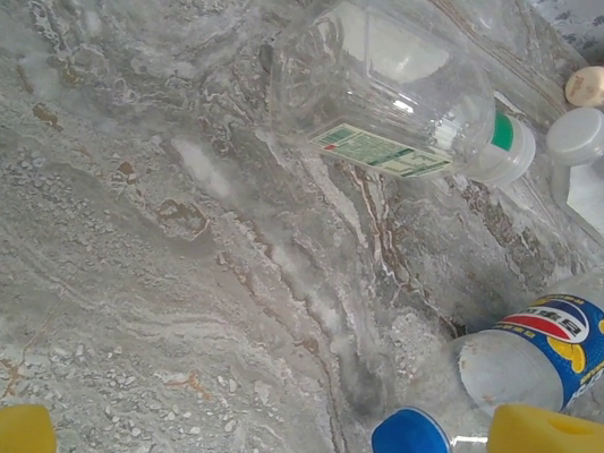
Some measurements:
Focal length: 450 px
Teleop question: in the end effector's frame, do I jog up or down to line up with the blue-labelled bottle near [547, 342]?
You'd move down.

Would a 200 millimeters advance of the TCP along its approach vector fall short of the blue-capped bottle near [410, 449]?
nope

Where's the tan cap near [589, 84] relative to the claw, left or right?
Right.

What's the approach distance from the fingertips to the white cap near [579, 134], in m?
Something like 0.270 meters.

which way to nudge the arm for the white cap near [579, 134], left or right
From what I can see, right.

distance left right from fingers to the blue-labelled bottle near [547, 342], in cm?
It's 14.7 centimeters to the right.

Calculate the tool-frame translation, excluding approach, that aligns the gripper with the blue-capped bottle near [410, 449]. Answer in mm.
Move 60 millimeters to the right and 80 millimeters down.

